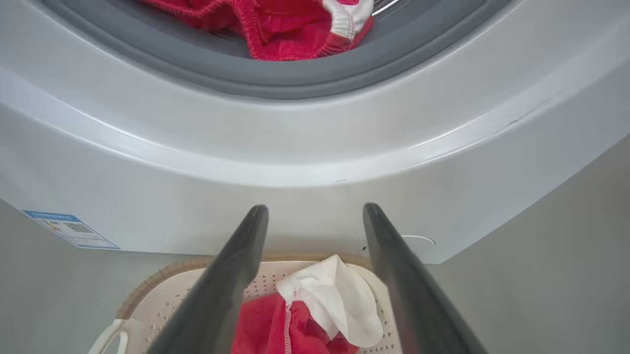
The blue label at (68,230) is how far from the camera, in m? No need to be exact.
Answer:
Around 0.33 meters.
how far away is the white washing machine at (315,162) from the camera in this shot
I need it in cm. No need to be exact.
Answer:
Around 23 centimeters.
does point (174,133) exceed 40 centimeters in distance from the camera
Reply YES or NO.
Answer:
NO.
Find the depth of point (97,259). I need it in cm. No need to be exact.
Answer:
Around 36 centimeters.
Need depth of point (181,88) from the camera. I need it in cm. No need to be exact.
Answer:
Around 18 centimeters.
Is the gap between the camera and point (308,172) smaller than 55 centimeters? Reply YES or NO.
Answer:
YES.
